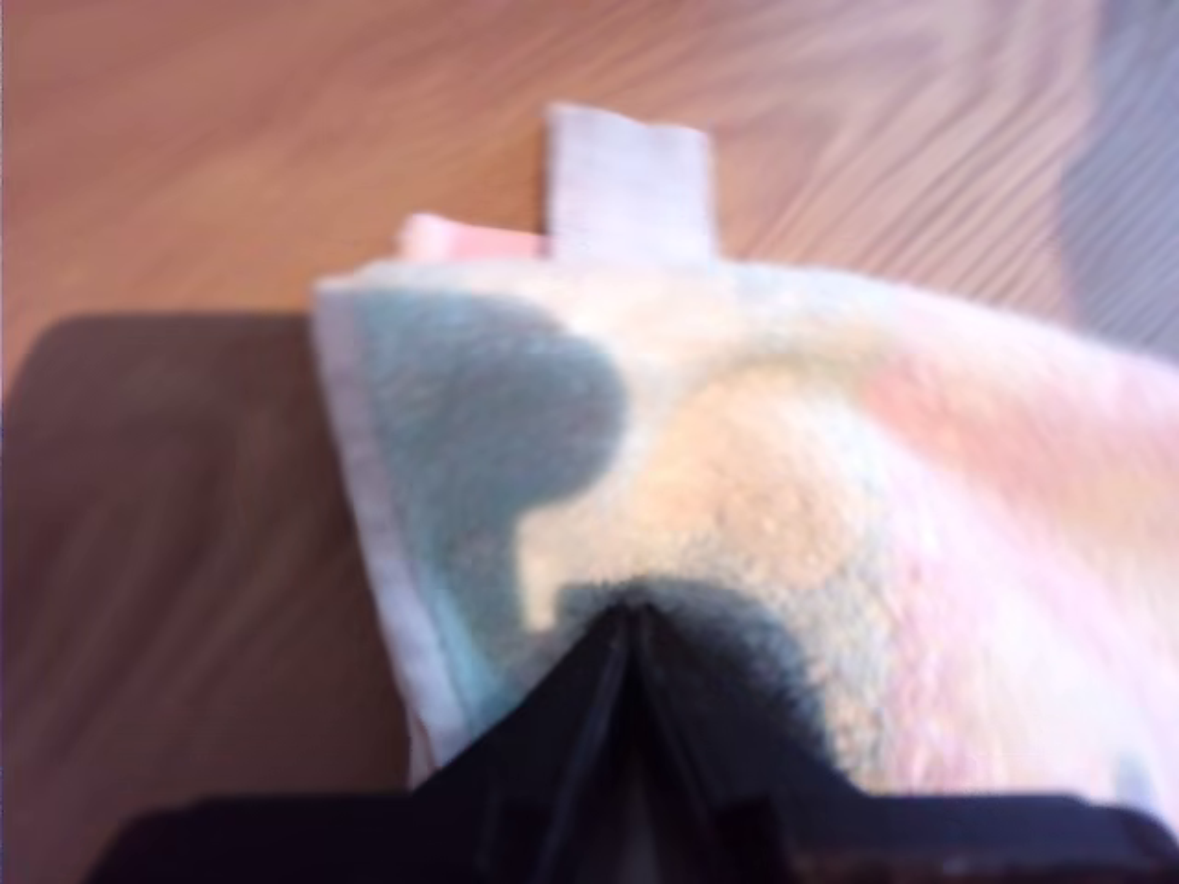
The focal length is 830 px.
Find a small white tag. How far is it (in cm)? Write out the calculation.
Location: (627, 183)
Edges: (546, 182), (712, 182)
Size in pixels = 712 - 546 = 166 px
True size ~ 3.2 cm
Depth = focal length * true size / size in pixels = 830 * 3.2 / 166 = 16.0 cm
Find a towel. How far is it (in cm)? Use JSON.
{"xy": [772, 481], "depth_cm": 13.5}
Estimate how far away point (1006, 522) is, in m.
0.143
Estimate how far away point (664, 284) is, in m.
0.142
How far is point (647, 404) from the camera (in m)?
0.136
